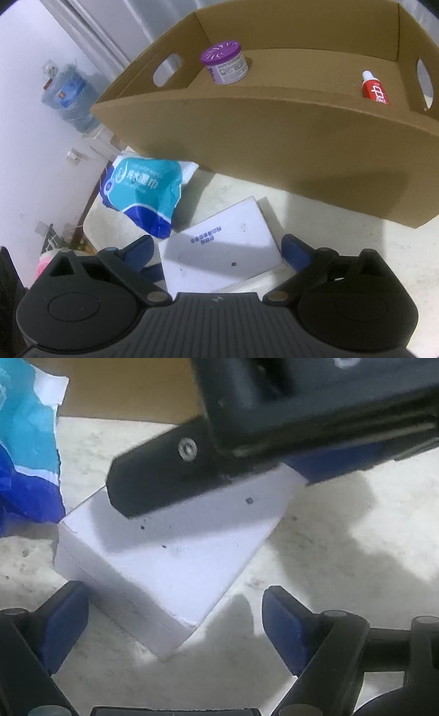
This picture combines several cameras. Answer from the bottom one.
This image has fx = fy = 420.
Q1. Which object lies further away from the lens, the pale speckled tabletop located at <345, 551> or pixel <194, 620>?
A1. pale speckled tabletop located at <345, 551>

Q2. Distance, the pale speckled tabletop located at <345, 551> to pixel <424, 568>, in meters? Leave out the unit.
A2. 0.069

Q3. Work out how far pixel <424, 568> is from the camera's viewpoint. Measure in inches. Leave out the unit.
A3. 10.6

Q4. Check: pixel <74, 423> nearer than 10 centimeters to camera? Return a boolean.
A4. False

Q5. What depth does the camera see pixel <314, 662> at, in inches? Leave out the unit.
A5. 3.4

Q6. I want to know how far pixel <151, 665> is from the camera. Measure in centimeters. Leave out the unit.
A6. 17.4

